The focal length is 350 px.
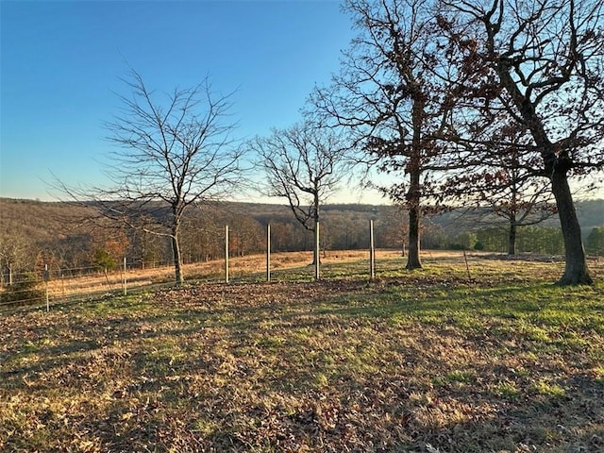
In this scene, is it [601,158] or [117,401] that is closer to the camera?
[117,401]

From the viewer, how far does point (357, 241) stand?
50.2 m

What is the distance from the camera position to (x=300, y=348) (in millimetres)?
4938

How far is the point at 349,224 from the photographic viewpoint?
171 feet

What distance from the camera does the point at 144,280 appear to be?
20.2 meters

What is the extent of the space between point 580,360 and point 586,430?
187cm

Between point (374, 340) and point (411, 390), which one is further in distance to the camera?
point (374, 340)

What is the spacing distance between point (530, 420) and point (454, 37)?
769 cm

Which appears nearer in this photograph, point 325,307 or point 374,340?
point 374,340

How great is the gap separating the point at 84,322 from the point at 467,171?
30.0 feet

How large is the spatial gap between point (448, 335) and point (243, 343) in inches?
124

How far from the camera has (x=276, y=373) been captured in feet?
13.6

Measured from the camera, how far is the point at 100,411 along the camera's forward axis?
3328mm

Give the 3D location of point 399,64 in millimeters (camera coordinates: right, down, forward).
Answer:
(2378, -3940, 8570)

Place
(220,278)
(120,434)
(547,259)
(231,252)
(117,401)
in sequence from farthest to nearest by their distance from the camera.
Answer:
(231,252), (547,259), (220,278), (117,401), (120,434)

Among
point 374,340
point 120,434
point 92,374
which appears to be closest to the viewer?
point 120,434

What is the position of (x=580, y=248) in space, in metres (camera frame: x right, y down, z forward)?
(7.00, 0.56, 8.84)

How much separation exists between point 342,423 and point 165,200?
33.5 ft

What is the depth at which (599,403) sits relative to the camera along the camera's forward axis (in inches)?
128

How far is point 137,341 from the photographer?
216 inches

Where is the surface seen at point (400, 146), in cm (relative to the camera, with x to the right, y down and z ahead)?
(238, -193, 850)

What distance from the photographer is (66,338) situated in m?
5.82

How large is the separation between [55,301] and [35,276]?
12.1ft
